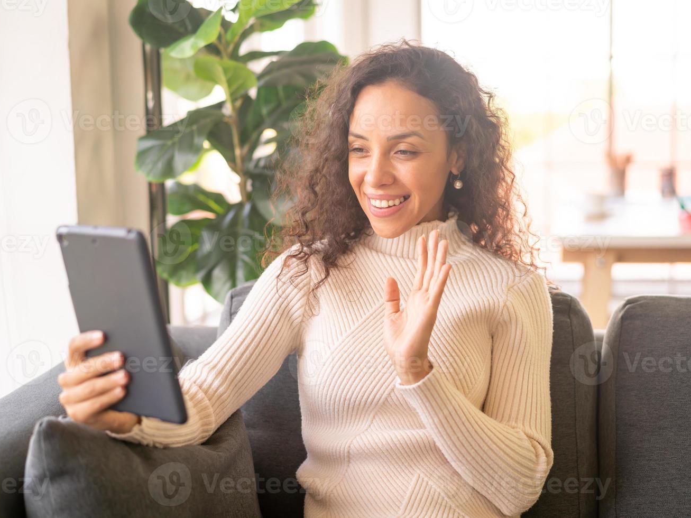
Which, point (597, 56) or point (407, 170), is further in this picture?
point (597, 56)

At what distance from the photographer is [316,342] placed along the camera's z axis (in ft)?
4.75

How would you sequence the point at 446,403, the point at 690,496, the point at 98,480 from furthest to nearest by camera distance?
the point at 690,496
the point at 446,403
the point at 98,480

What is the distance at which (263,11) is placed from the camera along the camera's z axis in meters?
2.14

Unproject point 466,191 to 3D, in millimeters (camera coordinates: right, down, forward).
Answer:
(263, -147, 1589)

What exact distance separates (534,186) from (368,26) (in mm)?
1827

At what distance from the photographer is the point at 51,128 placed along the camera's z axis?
2.11 metres

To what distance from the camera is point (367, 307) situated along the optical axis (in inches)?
57.6

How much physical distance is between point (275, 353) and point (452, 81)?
65 cm

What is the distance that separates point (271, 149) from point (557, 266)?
2.70 meters

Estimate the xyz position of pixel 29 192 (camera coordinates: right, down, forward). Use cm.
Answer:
(-92, -20, 213)

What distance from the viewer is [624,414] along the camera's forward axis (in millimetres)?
1611

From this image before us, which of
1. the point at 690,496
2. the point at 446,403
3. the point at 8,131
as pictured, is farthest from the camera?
the point at 8,131

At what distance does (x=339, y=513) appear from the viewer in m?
1.41

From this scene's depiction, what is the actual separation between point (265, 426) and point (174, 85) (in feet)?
3.73

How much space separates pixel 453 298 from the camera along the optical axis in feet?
4.76

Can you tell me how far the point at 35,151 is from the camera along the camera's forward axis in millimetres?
2119

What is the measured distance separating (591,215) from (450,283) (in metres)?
2.30

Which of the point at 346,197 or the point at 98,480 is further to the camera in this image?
the point at 346,197

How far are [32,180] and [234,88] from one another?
653 mm

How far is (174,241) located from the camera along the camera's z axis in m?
2.39

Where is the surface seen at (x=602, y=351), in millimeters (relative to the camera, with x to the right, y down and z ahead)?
(593, 214, 1681)

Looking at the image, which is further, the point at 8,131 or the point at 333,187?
the point at 8,131
